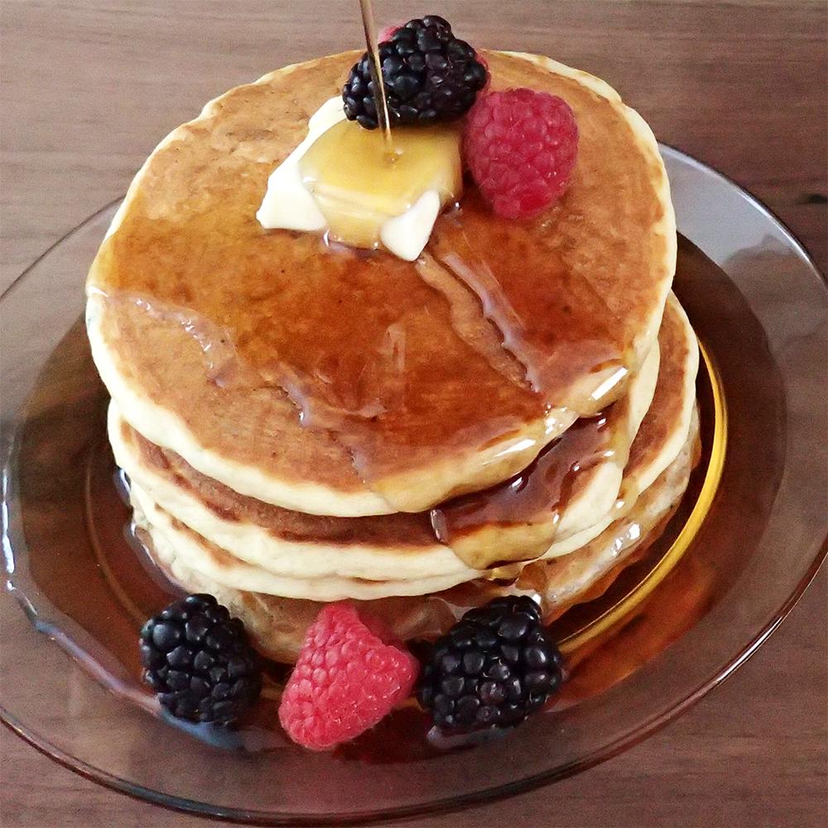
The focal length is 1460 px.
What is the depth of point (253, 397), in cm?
28.4
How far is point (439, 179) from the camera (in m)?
0.293
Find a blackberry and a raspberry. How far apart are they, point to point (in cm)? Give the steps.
Blackberry: pixel (491, 667), depth ~ 28.4 cm
Raspberry: pixel (344, 678), depth ~ 28.0 cm
Offset in the image plane ~ 2.9 cm
Depth offset = 28.4 - 28.0 = 0.4 cm
Straight-line distance = sqrt(offset in the image plane**2 + depth offset**2) = sqrt(2.9**2 + 0.4**2) = 2.9 cm
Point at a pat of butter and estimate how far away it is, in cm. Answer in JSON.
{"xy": [364, 183], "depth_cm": 29.1}
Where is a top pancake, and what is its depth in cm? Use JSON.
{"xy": [377, 314], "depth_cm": 28.8}
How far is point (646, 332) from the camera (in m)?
0.286
